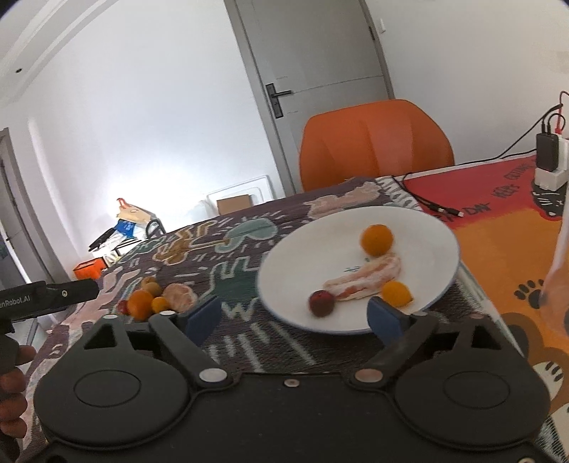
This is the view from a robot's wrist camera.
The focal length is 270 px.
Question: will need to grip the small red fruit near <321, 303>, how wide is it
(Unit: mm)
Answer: 26 mm

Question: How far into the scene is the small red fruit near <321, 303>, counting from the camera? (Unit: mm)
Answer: 239 mm

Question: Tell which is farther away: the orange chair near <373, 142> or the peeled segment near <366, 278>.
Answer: The orange chair

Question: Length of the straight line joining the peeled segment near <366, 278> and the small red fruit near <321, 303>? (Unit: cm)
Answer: 4.9 cm

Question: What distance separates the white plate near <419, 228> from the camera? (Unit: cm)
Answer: 28.1 cm

